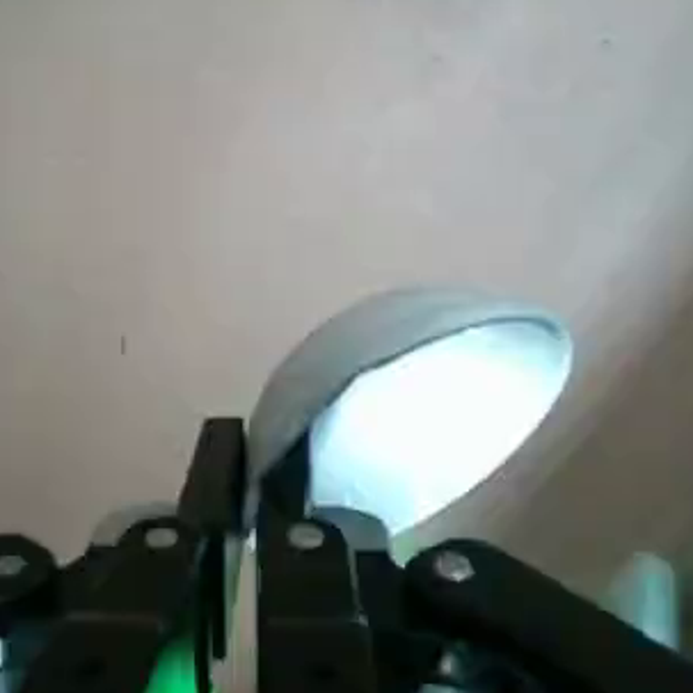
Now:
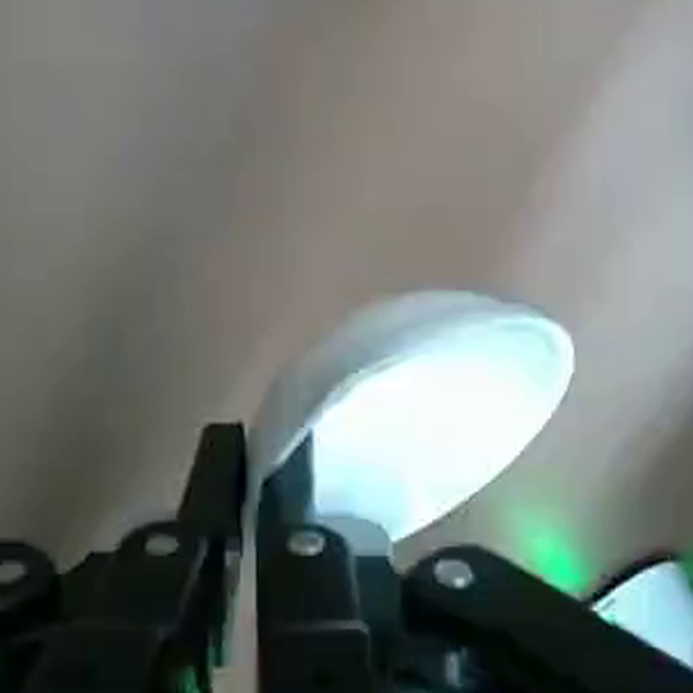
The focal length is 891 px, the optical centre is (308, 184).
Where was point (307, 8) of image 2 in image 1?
out of view
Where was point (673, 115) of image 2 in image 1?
out of view
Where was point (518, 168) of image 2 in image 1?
[208, 25]
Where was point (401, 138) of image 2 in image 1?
out of view
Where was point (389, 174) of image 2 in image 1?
out of view
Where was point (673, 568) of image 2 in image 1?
hidden
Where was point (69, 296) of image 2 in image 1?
out of view
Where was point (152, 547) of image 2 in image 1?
on the gripper
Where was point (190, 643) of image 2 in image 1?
on the gripper
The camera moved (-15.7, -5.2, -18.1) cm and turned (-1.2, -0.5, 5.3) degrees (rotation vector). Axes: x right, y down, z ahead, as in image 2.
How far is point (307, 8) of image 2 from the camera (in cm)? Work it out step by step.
In image 1: out of view, so can't triangulate
Depth ≈ 38.5 cm
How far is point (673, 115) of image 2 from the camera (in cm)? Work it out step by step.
In image 1: out of view, so can't triangulate
Depth ≈ 53.7 cm
